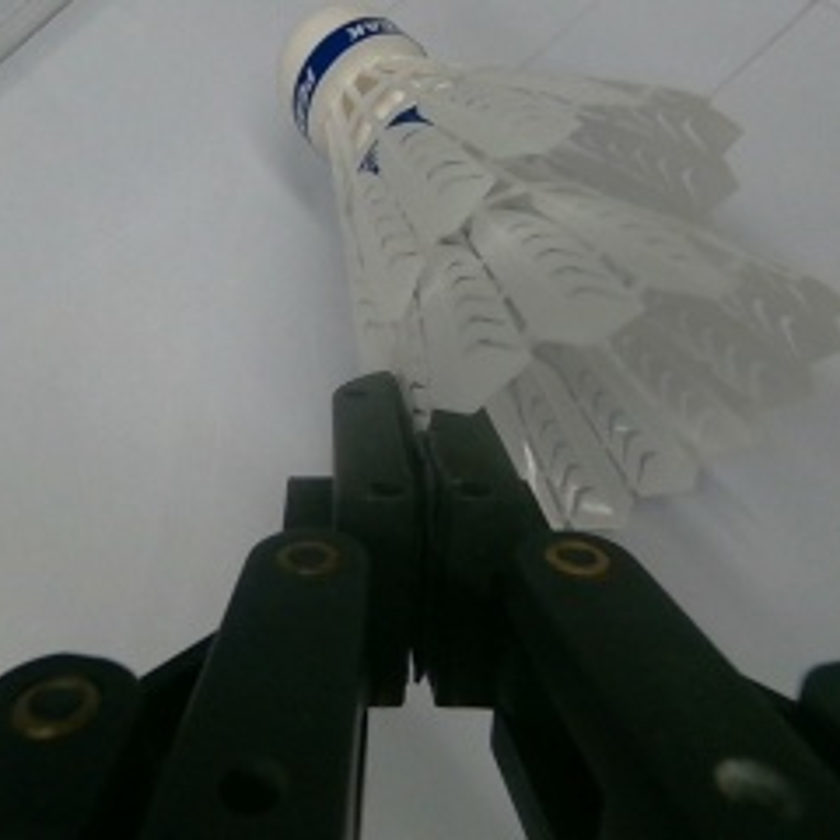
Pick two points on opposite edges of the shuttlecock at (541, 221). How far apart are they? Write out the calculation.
Physical size ~ 6.0 cm
Edges: (406, 384), (652, 88)
Size in the image = sqrt((652 - 406)**2 + (384 - 88)**2) = 385 px
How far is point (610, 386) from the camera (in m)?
0.110
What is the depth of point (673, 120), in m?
0.118
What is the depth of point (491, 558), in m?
0.078
